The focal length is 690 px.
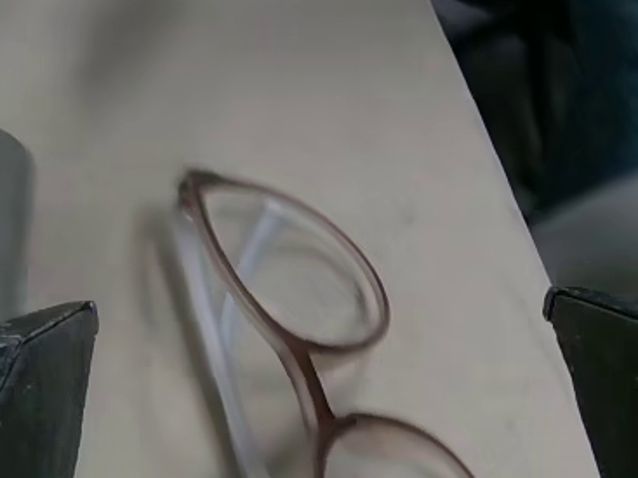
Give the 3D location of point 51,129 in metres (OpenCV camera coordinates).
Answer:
(-0.071, -0.029, 0.176)

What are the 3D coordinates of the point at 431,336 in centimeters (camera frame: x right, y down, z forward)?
(2.6, 2.3, 16.1)

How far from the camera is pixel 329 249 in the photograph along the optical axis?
0.556 ft

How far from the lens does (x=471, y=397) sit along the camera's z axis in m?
0.154

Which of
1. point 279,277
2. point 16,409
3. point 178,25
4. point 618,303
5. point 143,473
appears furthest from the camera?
point 178,25

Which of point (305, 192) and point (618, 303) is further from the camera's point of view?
point (305, 192)

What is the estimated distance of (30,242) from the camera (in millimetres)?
156

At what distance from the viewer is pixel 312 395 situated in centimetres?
14.8

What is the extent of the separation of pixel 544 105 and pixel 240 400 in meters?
0.808

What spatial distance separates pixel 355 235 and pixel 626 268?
23.0 cm

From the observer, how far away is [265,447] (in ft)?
0.461

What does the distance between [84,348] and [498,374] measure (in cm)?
9.7

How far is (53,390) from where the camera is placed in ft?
0.262

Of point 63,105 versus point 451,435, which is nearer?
point 451,435

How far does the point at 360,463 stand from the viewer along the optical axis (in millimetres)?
142

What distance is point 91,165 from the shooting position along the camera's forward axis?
17.1 centimetres

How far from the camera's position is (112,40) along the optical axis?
0.197 m

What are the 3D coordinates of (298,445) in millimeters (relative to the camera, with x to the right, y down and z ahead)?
(-5, 43, 142)

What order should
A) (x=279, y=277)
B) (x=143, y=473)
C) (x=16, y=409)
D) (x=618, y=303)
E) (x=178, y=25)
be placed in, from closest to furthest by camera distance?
(x=16, y=409)
(x=618, y=303)
(x=143, y=473)
(x=279, y=277)
(x=178, y=25)

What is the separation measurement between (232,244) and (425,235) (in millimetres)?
49

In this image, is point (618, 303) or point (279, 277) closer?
point (618, 303)

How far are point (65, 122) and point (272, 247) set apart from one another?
0.066 metres

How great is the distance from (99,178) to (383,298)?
0.076m
